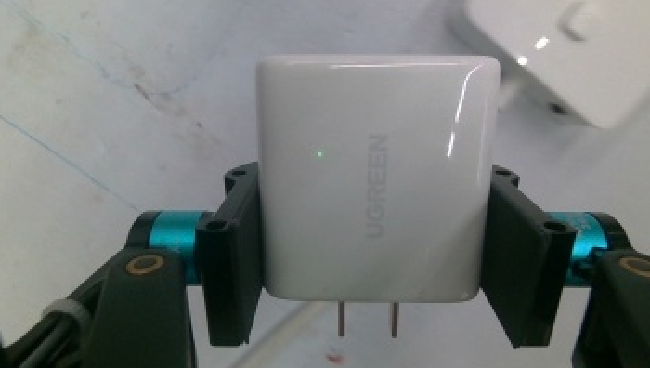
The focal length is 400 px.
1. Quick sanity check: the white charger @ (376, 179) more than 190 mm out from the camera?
No.
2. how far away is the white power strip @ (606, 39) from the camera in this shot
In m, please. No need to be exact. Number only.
0.16
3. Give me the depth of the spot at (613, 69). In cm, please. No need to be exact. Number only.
17
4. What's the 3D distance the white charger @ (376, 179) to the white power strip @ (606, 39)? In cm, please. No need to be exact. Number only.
14
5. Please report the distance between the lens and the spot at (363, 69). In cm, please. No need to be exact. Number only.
8
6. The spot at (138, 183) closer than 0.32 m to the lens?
Yes.
